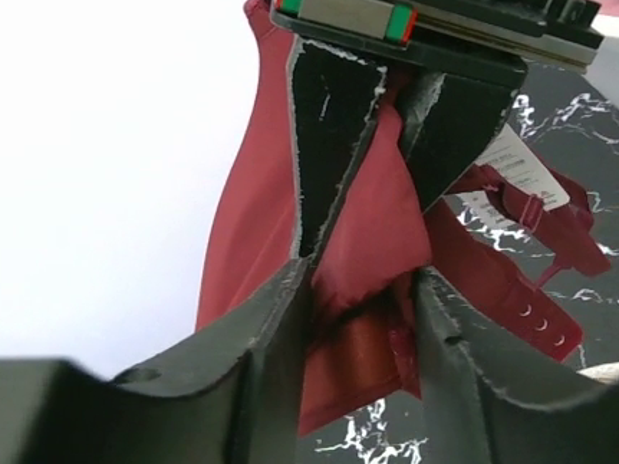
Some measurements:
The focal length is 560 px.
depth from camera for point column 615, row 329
~360 mm

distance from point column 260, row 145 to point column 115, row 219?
~388 mm

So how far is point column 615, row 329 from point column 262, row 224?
~273 mm

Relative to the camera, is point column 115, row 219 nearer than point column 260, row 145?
Nope

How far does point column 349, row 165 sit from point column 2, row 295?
~499 mm

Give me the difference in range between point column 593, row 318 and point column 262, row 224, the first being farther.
~153 mm

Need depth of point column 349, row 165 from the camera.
~139 mm

